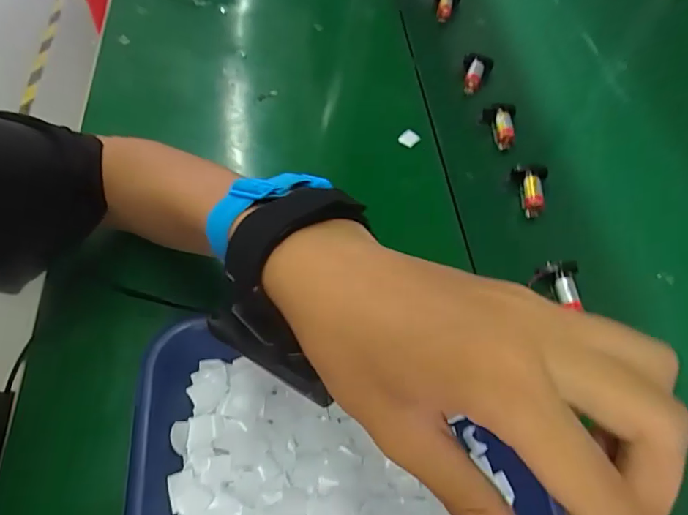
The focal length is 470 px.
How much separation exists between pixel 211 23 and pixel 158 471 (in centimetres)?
46.5

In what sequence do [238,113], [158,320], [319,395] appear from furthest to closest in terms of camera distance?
[238,113]
[158,320]
[319,395]

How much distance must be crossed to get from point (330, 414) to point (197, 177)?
178mm

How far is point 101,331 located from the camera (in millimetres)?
342

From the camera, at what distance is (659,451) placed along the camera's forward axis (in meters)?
0.137

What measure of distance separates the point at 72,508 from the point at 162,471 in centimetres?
13.9

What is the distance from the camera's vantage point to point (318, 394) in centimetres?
20.3

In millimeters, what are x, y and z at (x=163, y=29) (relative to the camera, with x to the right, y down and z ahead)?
(-203, -256, 526)

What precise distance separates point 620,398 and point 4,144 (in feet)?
1.007

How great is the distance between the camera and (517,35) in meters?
0.613

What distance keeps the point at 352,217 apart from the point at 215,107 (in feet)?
1.083

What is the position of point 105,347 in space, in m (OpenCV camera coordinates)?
(-0.178, 0.067, 0.348)

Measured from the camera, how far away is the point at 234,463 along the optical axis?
0.952ft

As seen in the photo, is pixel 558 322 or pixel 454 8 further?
pixel 454 8

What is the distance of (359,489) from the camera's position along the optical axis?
0.955 feet

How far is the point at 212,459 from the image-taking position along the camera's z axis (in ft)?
0.947

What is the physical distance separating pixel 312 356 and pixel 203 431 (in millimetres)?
167

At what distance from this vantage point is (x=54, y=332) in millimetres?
332

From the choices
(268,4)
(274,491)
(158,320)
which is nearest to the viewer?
(274,491)

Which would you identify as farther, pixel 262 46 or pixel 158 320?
pixel 262 46

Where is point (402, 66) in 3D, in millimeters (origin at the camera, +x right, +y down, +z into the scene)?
(69, -224, 550)

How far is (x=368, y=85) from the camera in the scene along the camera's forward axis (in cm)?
54.9

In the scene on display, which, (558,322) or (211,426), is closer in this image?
(558,322)
